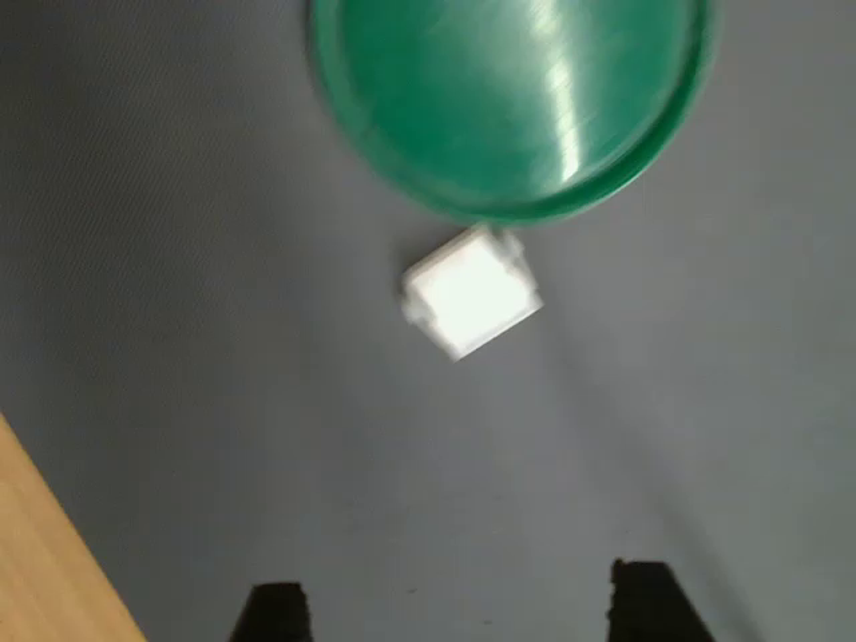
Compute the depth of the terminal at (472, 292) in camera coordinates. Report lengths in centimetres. 20.0 centimetres.
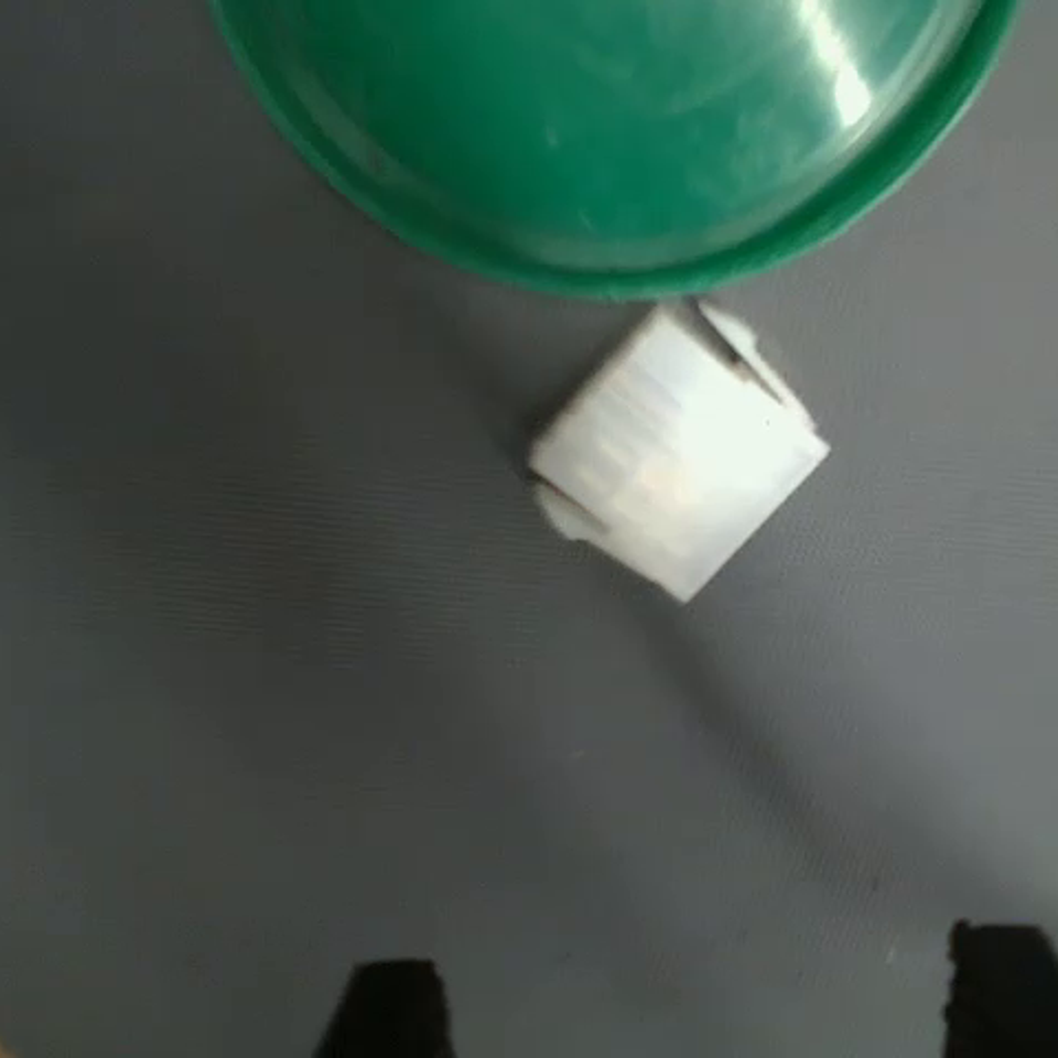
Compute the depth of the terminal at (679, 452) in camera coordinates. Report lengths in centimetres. 15.1 centimetres.
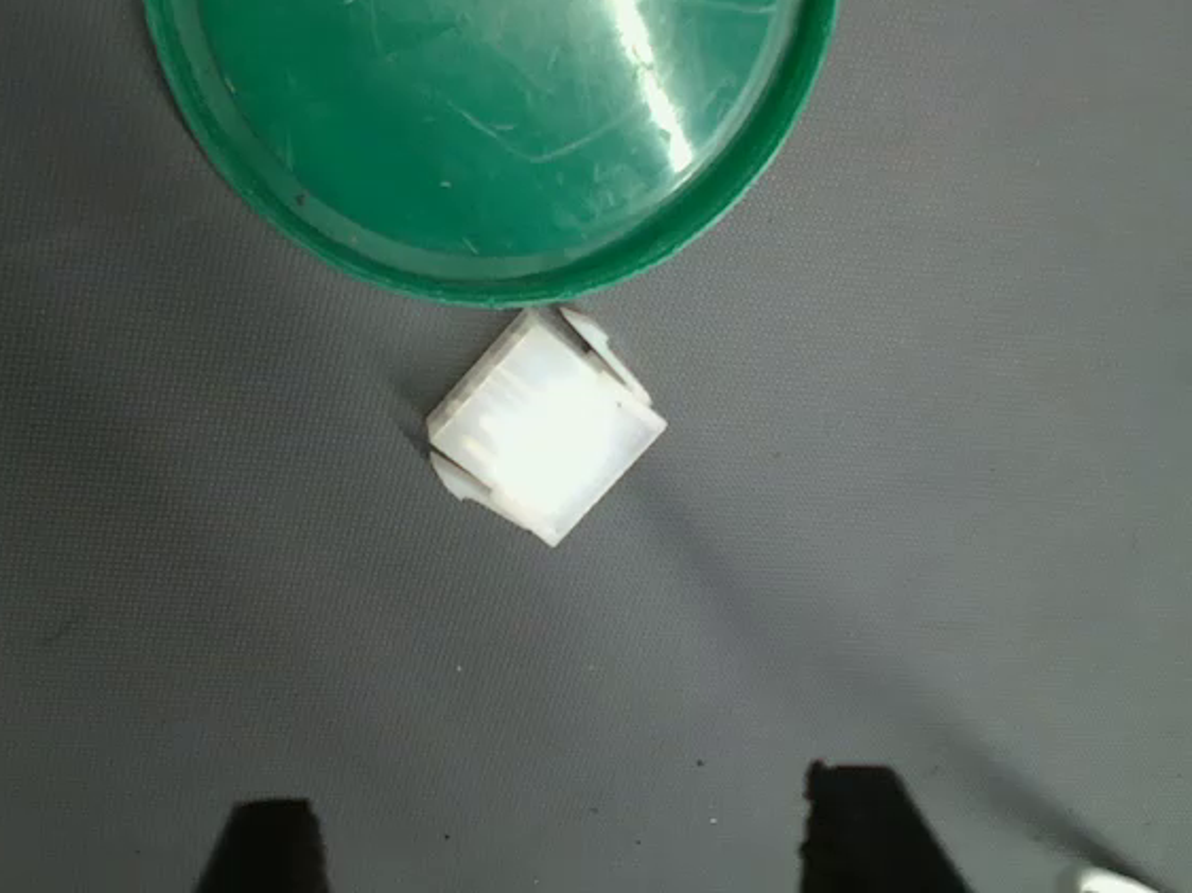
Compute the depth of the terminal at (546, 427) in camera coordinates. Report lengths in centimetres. 18.0 centimetres.
